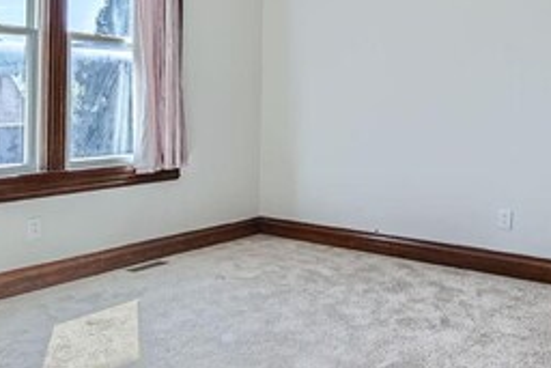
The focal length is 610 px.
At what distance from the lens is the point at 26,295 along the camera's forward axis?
3641 mm

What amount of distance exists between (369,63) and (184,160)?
1597 millimetres

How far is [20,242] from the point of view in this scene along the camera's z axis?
3.71 meters

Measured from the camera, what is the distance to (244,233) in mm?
5271

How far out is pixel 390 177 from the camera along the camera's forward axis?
4.67 m

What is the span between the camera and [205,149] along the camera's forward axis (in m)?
4.91

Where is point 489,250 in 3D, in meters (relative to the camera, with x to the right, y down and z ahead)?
(1.43, 0.42, 4.22)

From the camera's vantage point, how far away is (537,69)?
392 cm

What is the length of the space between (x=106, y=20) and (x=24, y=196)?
4.27 ft

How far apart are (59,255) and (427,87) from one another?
9.01 feet

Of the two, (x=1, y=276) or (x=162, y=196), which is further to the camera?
(x=162, y=196)

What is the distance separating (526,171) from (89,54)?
2982 millimetres

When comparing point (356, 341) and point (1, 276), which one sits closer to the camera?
point (356, 341)

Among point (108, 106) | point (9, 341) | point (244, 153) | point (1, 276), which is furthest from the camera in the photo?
point (244, 153)

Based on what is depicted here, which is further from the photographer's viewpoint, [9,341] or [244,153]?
[244,153]

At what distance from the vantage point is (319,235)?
16.5 feet

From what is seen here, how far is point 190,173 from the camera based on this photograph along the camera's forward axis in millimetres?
4793

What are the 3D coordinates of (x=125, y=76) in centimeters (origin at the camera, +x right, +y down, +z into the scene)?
(-106, -78, 428)

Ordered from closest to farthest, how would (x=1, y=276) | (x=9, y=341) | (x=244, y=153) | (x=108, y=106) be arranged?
1. (x=9, y=341)
2. (x=1, y=276)
3. (x=108, y=106)
4. (x=244, y=153)

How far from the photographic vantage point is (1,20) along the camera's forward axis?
3.50 meters

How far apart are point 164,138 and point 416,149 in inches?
72.0

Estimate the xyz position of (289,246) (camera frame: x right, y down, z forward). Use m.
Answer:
(0.11, 0.47, 4.95)

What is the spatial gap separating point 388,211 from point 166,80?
1.92 m
